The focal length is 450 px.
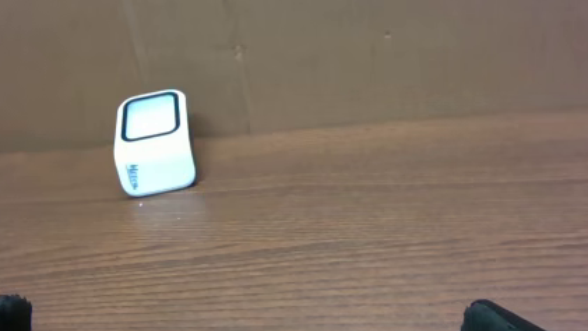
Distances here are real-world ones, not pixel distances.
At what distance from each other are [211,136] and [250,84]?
104 millimetres

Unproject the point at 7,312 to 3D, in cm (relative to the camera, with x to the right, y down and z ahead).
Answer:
(-5.6, 2.9, 8.4)

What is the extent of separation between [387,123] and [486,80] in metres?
0.130

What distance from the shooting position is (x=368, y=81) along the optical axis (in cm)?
60.5

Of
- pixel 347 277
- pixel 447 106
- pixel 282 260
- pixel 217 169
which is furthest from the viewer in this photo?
pixel 447 106

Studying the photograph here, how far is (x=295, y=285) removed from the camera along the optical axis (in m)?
0.369

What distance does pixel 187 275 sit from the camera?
0.394m

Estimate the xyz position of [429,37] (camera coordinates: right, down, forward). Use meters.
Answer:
(0.164, -0.158, 0.570)

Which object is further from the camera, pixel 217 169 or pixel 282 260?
pixel 217 169

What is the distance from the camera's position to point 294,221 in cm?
44.7

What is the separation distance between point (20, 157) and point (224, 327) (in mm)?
556

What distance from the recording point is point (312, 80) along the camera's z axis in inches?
24.13

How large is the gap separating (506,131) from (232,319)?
39.8cm

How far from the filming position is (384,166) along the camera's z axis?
522mm

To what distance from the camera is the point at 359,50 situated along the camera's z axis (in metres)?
0.587

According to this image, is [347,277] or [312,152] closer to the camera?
[347,277]

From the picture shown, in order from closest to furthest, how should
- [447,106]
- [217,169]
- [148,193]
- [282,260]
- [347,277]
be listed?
[347,277]
[282,260]
[148,193]
[217,169]
[447,106]

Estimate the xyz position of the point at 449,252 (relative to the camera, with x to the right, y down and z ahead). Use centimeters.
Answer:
(12.4, 7.0, 38.4)

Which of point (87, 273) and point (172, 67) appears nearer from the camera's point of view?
point (87, 273)

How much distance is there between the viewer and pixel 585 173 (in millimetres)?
460

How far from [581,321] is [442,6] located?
14.81 inches

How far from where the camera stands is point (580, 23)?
0.546 metres

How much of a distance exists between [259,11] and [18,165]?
44.6cm
